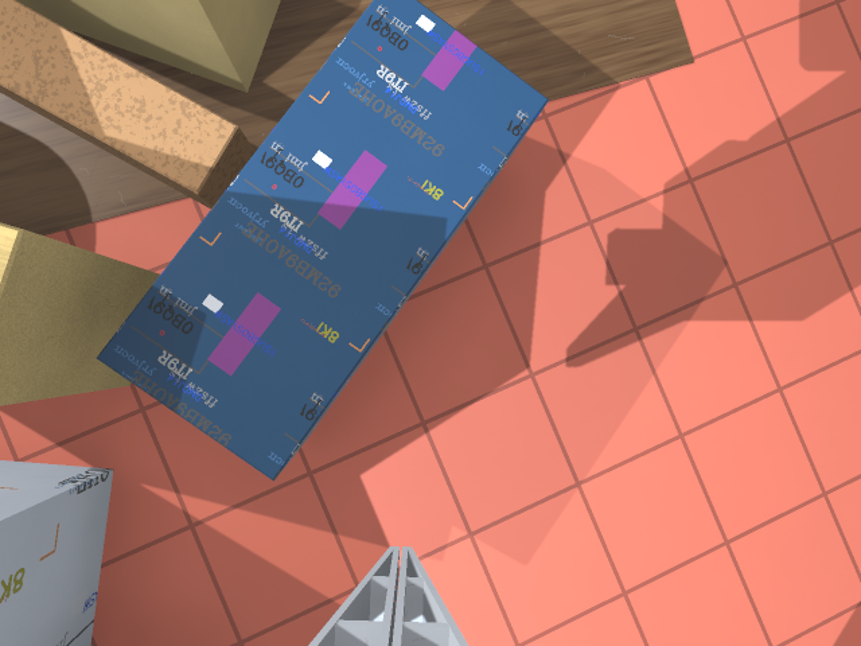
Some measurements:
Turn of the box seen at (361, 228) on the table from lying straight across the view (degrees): 54
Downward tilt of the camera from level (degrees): 84
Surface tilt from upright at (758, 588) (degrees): 90
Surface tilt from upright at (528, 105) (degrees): 90
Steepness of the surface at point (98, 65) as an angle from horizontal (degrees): 0
